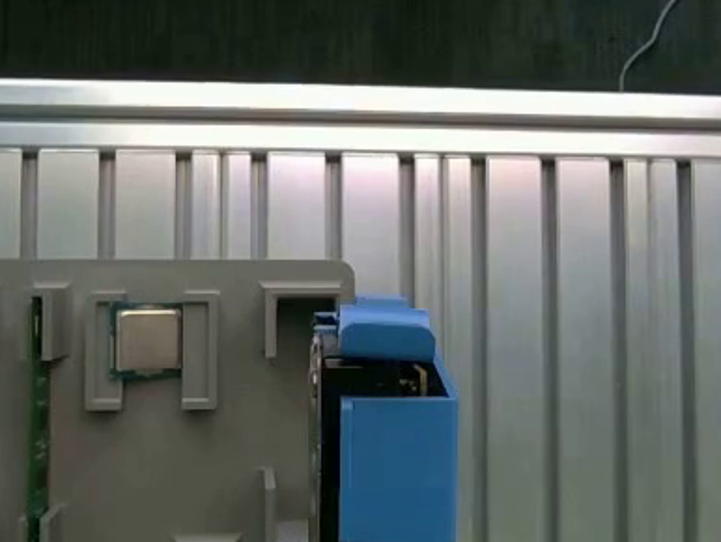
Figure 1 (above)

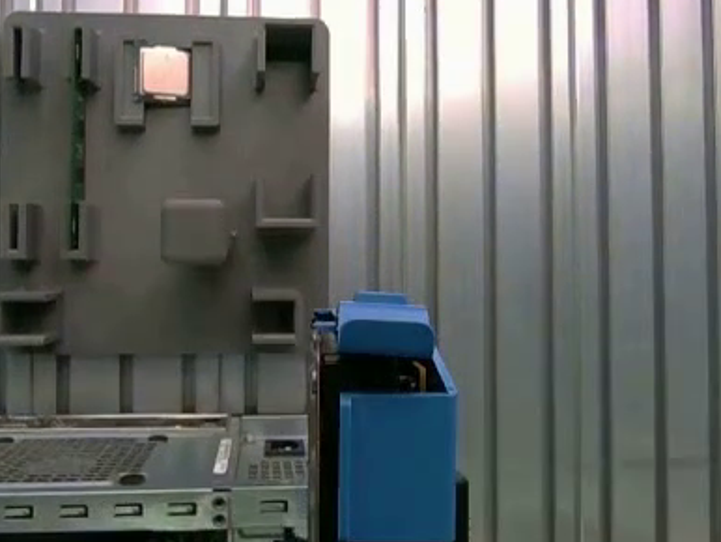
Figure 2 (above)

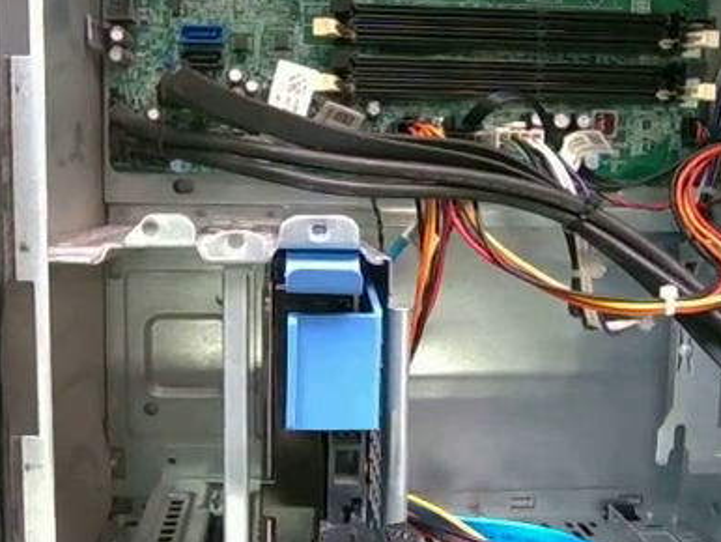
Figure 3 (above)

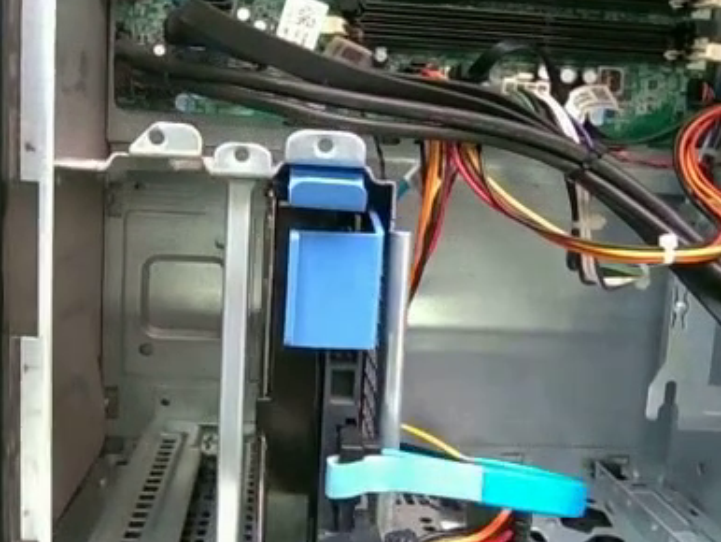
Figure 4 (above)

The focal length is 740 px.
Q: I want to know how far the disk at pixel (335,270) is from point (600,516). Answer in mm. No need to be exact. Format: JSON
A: {"result_mm": 198}
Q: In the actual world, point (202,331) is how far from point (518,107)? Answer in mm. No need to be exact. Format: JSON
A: {"result_mm": 161}
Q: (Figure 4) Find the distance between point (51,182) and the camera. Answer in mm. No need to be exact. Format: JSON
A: {"result_mm": 145}
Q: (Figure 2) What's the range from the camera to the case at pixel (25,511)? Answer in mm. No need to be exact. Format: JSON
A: {"result_mm": 293}
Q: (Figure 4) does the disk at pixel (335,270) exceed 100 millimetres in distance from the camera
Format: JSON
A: {"result": true}
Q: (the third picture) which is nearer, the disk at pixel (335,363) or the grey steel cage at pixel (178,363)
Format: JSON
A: {"result": "disk"}
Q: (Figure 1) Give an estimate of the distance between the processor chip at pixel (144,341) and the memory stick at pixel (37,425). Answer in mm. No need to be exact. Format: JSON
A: {"result_mm": 63}
